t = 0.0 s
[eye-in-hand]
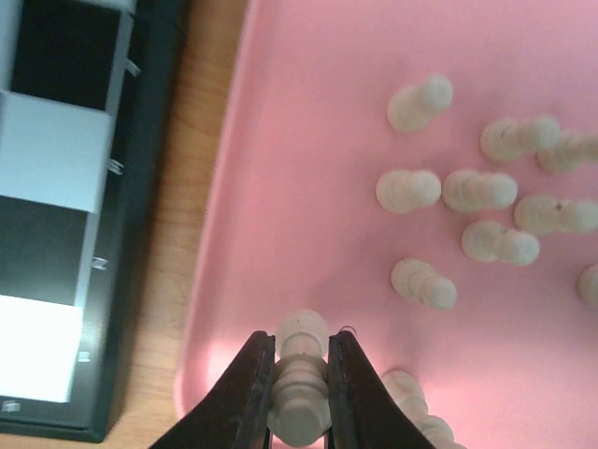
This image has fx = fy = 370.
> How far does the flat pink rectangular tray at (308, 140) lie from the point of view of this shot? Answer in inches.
5.3 inches
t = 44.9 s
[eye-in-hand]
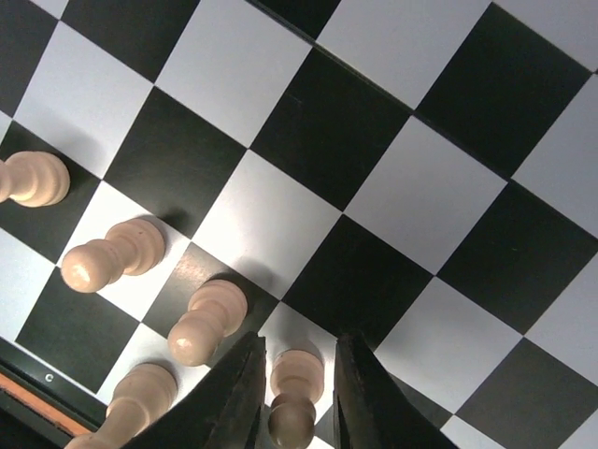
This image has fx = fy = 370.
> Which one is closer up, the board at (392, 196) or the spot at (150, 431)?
the spot at (150, 431)
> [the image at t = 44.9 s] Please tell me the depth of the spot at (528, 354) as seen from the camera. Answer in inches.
4.1 inches
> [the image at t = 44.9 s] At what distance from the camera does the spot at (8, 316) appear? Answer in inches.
4.6 inches
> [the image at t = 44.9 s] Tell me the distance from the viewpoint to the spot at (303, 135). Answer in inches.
3.9 inches
